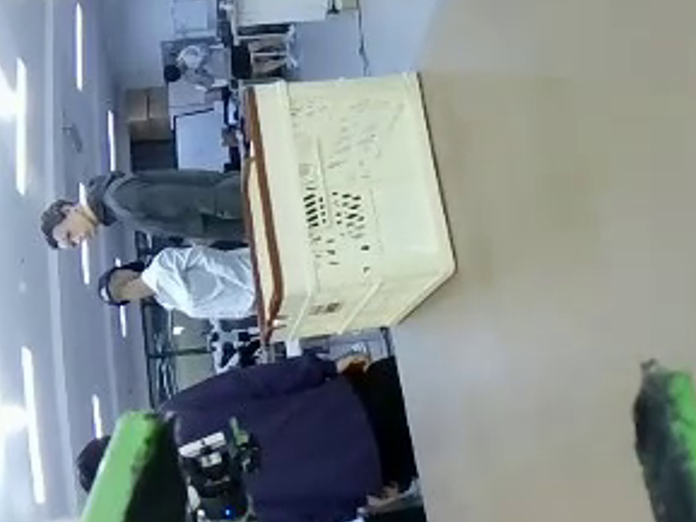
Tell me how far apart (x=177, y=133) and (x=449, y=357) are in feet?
15.843

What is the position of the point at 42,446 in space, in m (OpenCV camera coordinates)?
(-1.814, 1.119, 4.872)

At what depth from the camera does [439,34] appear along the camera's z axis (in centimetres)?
90.7

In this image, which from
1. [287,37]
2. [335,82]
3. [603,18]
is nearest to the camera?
[603,18]

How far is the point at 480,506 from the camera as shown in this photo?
3.262 feet

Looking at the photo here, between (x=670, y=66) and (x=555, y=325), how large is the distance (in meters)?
0.288

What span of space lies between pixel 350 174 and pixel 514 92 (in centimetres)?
28.7

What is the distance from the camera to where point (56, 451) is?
16.680ft

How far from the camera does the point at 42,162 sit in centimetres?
517.5

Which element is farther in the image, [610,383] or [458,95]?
[458,95]

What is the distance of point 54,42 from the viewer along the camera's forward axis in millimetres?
5239

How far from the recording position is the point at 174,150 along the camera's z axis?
559.2 centimetres

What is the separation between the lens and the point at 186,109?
560.7 centimetres

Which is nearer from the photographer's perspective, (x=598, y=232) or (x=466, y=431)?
(x=598, y=232)

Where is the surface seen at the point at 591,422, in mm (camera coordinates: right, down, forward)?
(189, 130, 657)

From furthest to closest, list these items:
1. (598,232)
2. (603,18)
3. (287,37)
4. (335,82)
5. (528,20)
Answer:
(287,37)
(335,82)
(528,20)
(598,232)
(603,18)

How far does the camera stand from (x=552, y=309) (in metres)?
0.707

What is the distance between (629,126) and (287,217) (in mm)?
483

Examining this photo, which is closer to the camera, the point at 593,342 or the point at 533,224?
the point at 593,342

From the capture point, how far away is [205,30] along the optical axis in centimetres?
546.1

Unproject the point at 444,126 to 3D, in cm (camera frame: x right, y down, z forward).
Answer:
(10.5, -14.8, 94.0)

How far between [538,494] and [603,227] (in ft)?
1.038

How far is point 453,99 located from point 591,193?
31.7 cm
